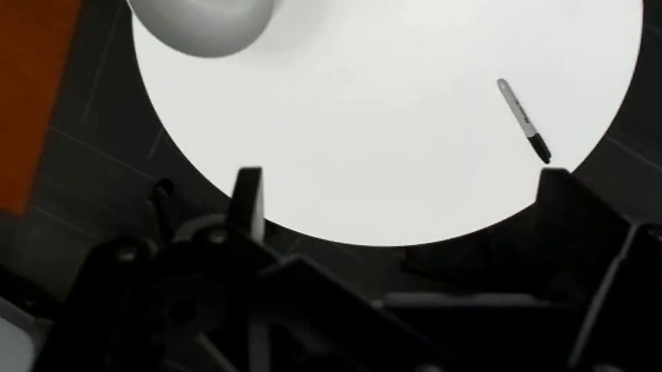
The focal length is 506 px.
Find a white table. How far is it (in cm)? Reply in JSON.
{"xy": [382, 120], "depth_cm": 66.6}
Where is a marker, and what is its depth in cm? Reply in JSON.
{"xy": [524, 118], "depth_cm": 62.6}
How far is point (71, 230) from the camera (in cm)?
199.5
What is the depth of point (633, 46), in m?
0.56
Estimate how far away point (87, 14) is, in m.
1.41
